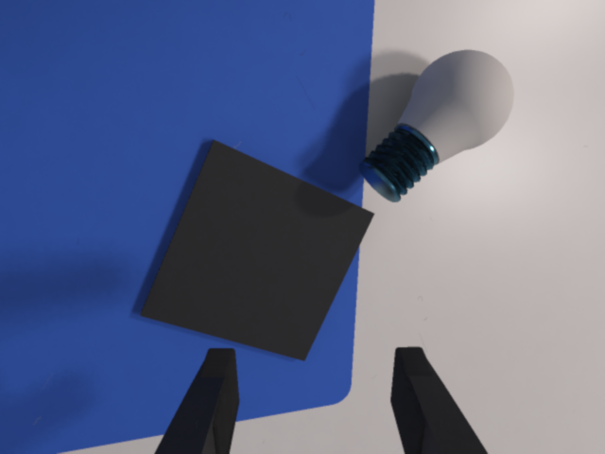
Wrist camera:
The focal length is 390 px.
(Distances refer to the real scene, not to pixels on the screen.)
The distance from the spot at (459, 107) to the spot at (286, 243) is 9.8 cm.
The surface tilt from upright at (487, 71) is 60 degrees.
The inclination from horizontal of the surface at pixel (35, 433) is 0 degrees.
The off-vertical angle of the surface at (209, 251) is 90 degrees.
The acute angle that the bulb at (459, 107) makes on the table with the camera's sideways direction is 42 degrees.
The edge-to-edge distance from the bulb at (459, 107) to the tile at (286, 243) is 1.2 cm.
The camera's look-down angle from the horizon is 69 degrees.
